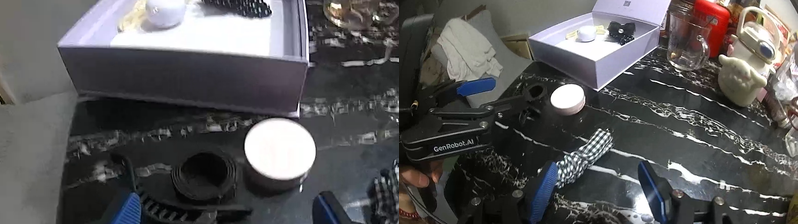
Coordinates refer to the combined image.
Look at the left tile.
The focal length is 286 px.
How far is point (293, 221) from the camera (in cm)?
18.1
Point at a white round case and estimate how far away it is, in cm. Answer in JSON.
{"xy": [166, 9], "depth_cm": 31.5}
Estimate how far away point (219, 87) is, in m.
0.23
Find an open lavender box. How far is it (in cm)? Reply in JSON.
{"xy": [190, 71], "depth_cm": 22.6}
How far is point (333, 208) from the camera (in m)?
0.10
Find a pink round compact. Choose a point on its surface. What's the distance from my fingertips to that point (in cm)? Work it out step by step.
Where the fingertips would meet: at (227, 189), depth ≈ 13.1 cm
Pink round compact: at (280, 153), depth ≈ 19.3 cm
Forward = object depth − fingertip depth = 19.3 − 13.1 = 6.2 cm
Right of the fingertips ≈ 3.7 cm
Down from the fingertips ≈ -0.9 cm
Total distance = √(forward² + right² + down²) = √(6.2² + 3.7² + (-0.9)²) = 7.3 cm
